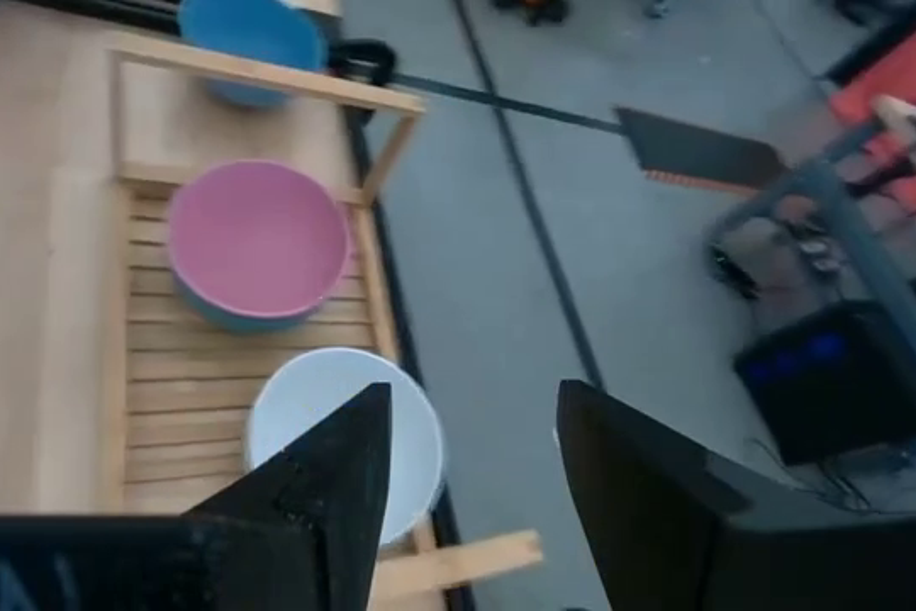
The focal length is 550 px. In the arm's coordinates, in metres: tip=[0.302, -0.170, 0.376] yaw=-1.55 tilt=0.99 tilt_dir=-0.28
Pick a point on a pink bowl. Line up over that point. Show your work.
Pink bowl: at (256, 219)
Going straight down, the gripper lands at: (221, 584)
Gap right in the picture ≈ -0.033 m, after correcting for the viewing angle (in raw pixels, the point is right of the landing spot)
Gap up in the picture ≈ 0.291 m
Picture right, in the arm's axes = (cos(yaw), sin(yaw)) = (cos(-1.55), sin(-1.55)) = (0.021, -1.000)
Picture up, in the arm's axes = (-sin(yaw), cos(yaw)) = (1.000, 0.021)
Move = gap right × picture right + gap up × picture up = -0.033 × (0.021, -1.000) + 0.291 × (1.000, 0.021) = (0.290, 0.039) m
New position = tip + move = (0.302, -0.170) + (0.290, 0.039) = (0.592, -0.131) m
Distance to move = √(0.290² + 0.039²) = 0.293 m
Lined up already (within 0.02 m)? 0.293 ≥ 0.02, so no
